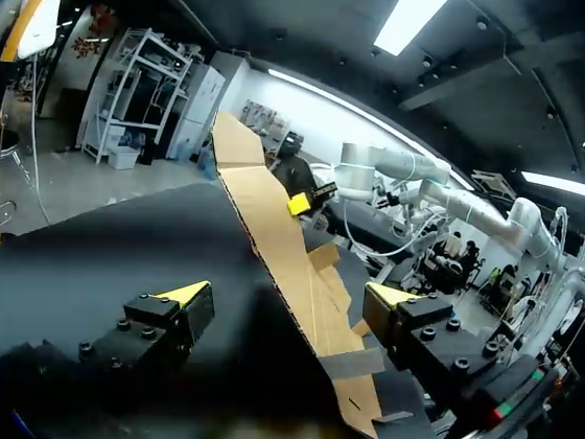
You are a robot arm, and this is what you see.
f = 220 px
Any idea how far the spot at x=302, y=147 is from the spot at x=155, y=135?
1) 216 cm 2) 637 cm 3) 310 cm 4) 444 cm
3) 310 cm
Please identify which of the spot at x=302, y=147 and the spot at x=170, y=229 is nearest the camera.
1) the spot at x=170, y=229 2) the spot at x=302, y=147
1) the spot at x=170, y=229
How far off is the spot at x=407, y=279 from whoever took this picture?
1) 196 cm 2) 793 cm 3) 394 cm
1) 196 cm
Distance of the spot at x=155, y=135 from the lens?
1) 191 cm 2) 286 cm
2) 286 cm
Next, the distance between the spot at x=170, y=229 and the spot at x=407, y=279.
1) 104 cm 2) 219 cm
2) 219 cm
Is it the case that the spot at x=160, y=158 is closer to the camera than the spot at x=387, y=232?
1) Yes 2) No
2) No
